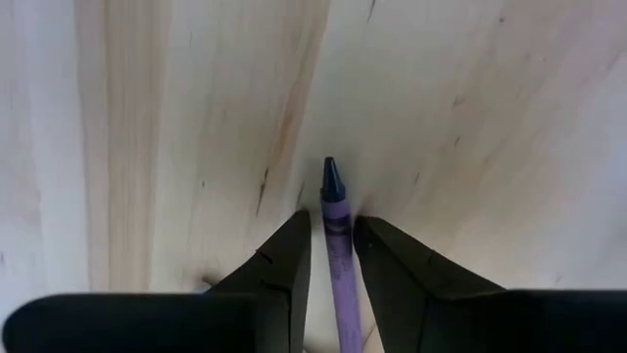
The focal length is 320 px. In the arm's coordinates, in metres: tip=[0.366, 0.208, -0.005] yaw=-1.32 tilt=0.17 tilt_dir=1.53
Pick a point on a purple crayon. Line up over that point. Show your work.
Purple crayon: at (338, 246)
Going straight down, the gripper lands at: (342, 228)
Offset right in the image ≈ 0.000 m
Offset up in the image ≈ -0.002 m
Image right, in the arm's axes = (cos(yaw), sin(yaw)) = (cos(-1.32), sin(-1.32)) = (0.248, -0.969)
Image up, in the arm's axes = (-sin(yaw), cos(yaw)) = (0.969, 0.248)
Move = offset right · image right + offset up · image up = 0.000 · (0.248, -0.969) + (-0.002) · (0.969, 0.248) = (-0.002, 0.000) m
Goal = tip + move = (0.366, 0.208) + (-0.002, 0.000) = (0.364, 0.208) m
Length of the move = √((-0.002)² + 0.000²) = 0.002 m
Lined up before the move (within 0.02 m)? 0.002 < 0.02, so yes
